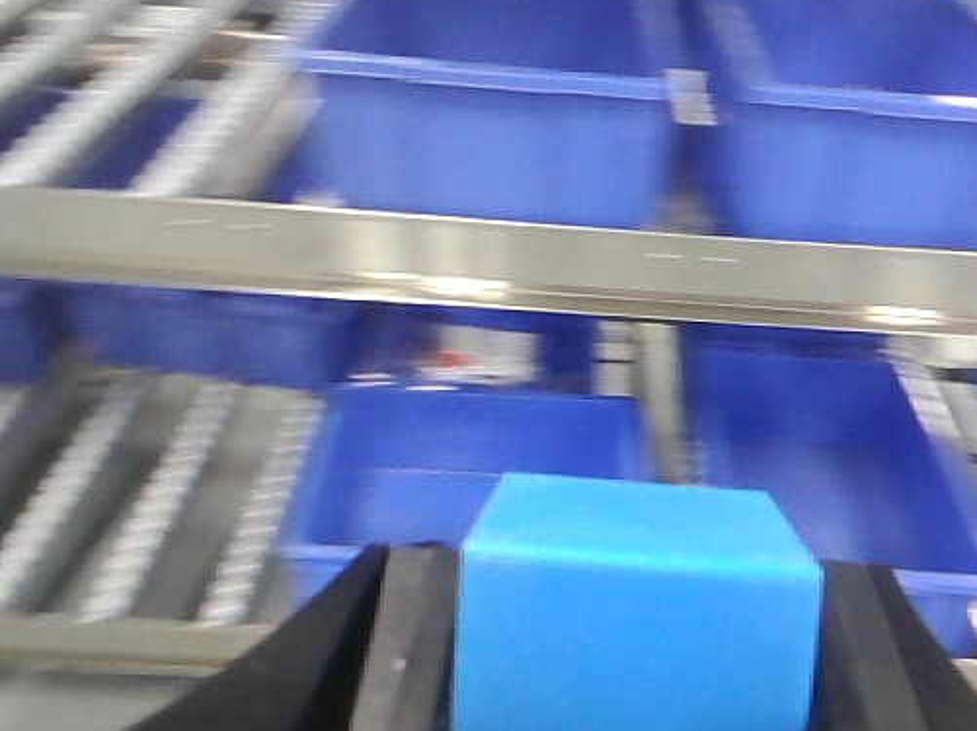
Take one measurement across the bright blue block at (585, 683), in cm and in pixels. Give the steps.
Physical size ≈ 3.7 cm
Endpoints: (454, 674), (808, 700)
Apparent size = √((808 - 454)² + (700 - 674)²) = 355 px
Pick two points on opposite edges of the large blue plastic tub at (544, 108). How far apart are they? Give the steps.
Physical size ≈ 33.7 cm
Endpoints: (320, 108), (669, 108)
Apparent size = 669 - 320 = 349 px
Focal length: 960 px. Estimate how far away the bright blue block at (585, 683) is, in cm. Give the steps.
Depth = focal length · physical size / apparent size = 960 · 3.7 / 355 = 10.0 cm
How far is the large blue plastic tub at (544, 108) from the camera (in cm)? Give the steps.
Depth = focal length · physical size / apparent size = 960 · 33.7 / 349 = 92.7 cm
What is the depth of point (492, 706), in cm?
10.0
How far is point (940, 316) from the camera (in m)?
1.01
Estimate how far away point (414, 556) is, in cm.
11.2
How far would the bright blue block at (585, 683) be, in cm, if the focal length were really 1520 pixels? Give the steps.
Depth = focal length · physical size / apparent size = 1520 · 3.7 / 355 = 15.8 cm
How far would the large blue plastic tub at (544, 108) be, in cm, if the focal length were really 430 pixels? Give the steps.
Depth = focal length · physical size / apparent size = 430 · 33.7 / 349 = 41.5 cm
